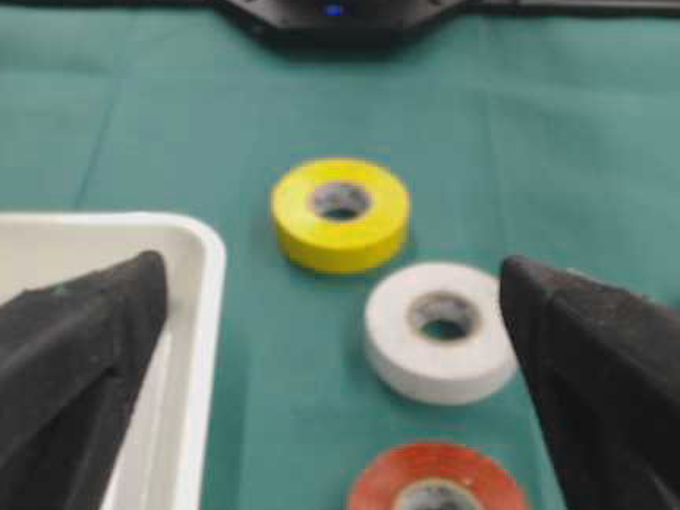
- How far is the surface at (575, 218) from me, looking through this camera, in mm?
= 571
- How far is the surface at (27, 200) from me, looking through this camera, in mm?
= 572
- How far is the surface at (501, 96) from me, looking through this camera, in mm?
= 656
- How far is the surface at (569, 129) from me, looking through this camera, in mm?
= 632
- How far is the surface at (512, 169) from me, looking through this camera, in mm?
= 602
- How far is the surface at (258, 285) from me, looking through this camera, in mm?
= 524
